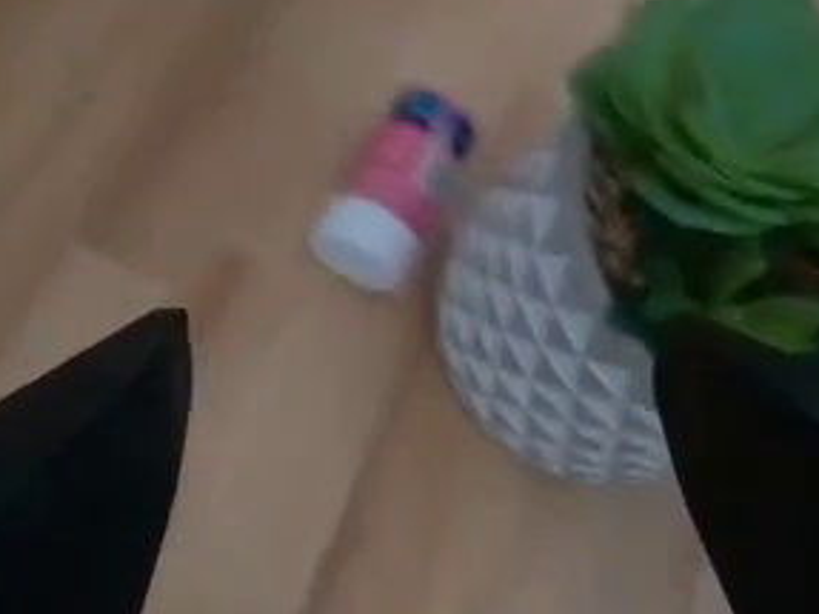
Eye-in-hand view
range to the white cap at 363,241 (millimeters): 340
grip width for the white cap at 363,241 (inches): 1.5
